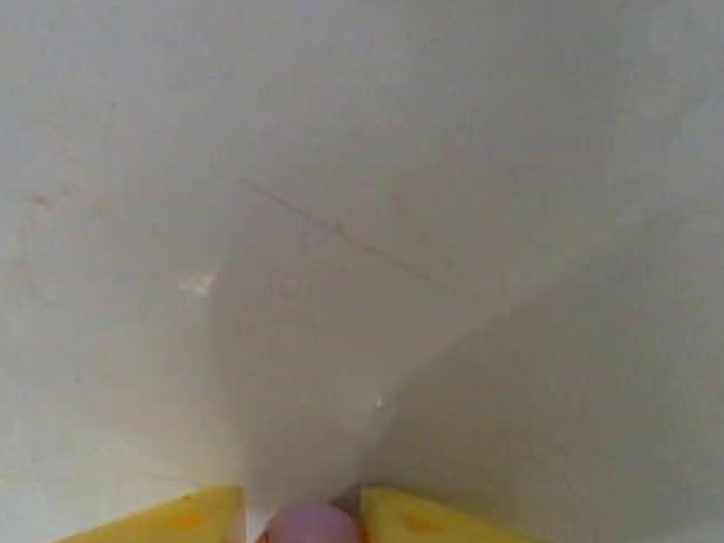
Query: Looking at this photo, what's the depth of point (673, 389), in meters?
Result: 0.076
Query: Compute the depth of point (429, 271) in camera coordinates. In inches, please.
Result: 2.9
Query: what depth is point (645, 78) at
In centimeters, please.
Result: 6.4
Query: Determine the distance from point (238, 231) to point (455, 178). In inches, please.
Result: 1.0
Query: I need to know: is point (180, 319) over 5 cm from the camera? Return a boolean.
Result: true
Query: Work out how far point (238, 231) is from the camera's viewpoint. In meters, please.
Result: 0.076
